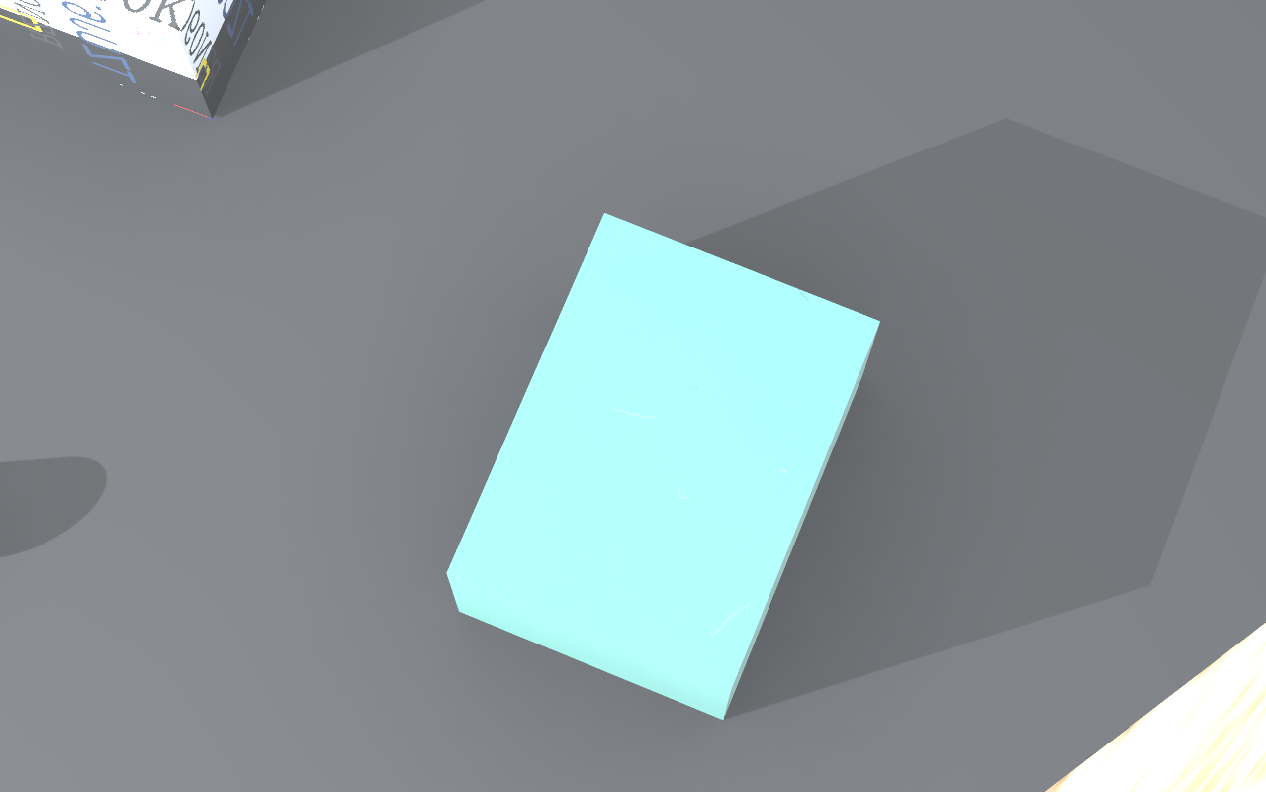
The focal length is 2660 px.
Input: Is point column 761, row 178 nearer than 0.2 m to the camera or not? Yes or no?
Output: No
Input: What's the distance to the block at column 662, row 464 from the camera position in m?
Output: 0.424 m
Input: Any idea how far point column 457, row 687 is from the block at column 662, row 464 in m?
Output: 0.057 m
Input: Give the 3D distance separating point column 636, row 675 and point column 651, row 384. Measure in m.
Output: 0.049 m
